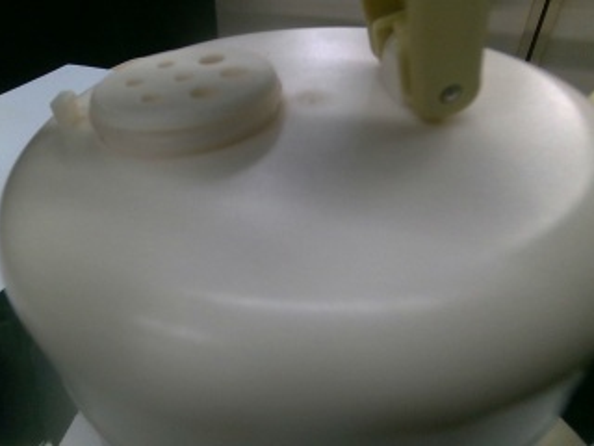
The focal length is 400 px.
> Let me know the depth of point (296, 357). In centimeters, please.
Maybe 4.4 cm.
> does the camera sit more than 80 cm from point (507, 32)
Yes
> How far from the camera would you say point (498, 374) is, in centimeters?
4.6 cm or so.
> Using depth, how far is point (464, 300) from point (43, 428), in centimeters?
Straight line: 6.6 cm.
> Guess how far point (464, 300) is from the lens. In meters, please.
Looks like 0.047 m.
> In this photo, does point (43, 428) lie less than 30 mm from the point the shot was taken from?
No
